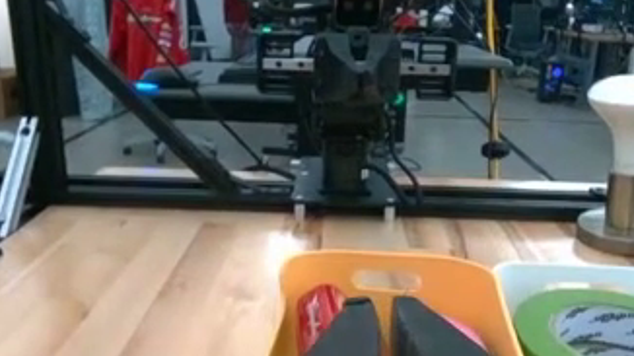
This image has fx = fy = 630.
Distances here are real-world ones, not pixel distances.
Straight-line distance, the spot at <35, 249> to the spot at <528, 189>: 59.2 cm.
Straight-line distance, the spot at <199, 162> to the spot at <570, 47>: 488.3 cm.
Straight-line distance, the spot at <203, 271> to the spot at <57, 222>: 21.8 cm.
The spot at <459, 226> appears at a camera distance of 73.2 cm.
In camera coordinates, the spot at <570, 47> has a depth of 502.4 cm.
